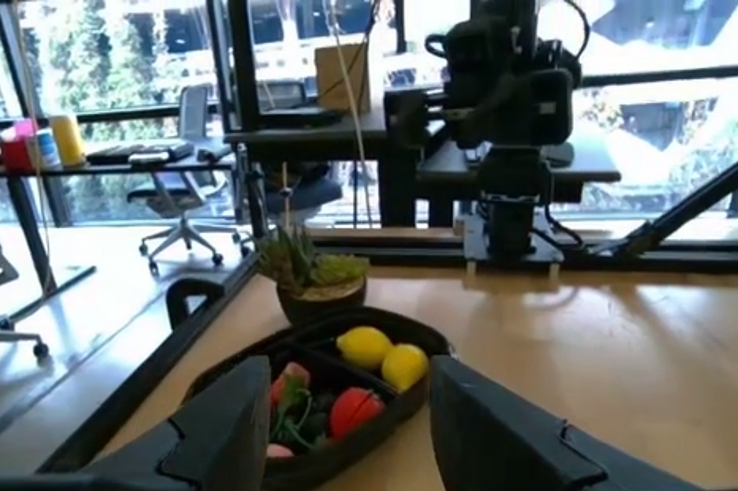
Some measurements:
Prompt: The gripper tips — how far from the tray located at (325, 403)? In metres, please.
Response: 0.336

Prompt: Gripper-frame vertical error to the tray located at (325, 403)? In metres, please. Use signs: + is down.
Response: 0.184

